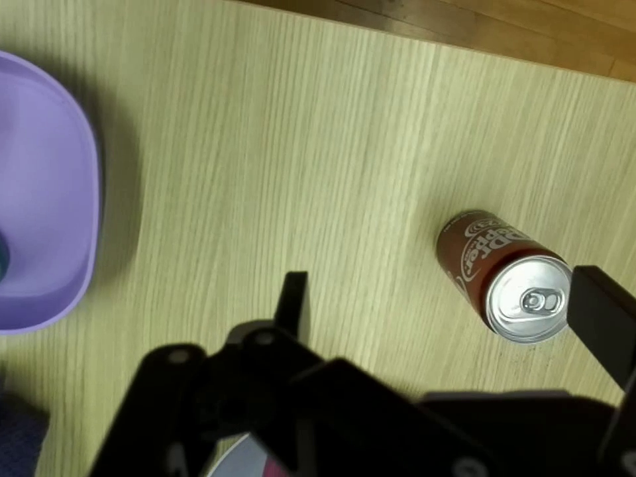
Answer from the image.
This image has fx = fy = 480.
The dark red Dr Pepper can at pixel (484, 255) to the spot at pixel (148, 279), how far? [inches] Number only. 9.4
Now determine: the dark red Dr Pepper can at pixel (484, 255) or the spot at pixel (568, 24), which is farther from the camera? spot at pixel (568, 24)
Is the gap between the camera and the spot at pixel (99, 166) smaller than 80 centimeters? yes
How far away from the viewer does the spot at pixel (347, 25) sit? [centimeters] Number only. 31.8
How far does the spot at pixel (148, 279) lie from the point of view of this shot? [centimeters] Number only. 36.5
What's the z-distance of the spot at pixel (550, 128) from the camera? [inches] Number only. 13.5
